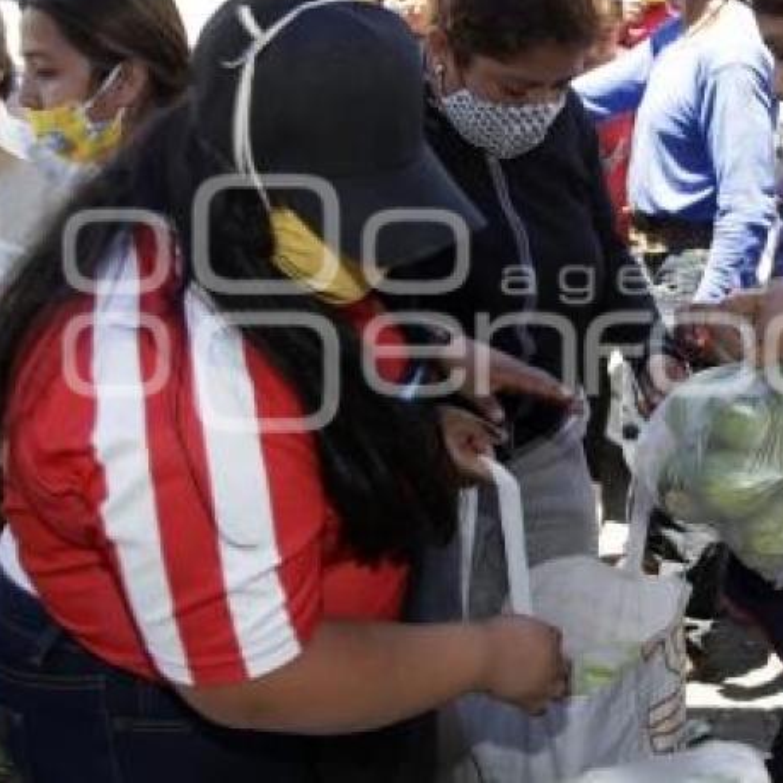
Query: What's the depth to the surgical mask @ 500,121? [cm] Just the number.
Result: 224.9
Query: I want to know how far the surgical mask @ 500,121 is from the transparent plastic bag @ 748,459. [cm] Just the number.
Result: 61.2
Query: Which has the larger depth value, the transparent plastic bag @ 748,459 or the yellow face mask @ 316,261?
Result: transparent plastic bag
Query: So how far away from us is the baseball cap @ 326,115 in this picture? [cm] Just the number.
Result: 150.4
